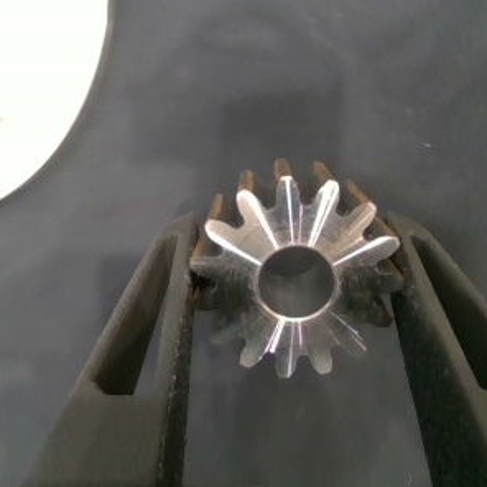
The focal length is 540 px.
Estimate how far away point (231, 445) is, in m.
0.18
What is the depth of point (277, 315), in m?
0.10
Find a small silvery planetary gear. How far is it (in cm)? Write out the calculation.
Pixel: (315, 249)
Edges: (200, 240), (380, 295)
Span in the image = sqrt((380 - 200)**2 + (295 - 240)**2) = 188 px
Real span ~ 3.6 cm
Depth = focal length * real span / span in the image = 540 * 3.6 / 188 = 10.3 cm
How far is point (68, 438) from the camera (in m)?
0.07
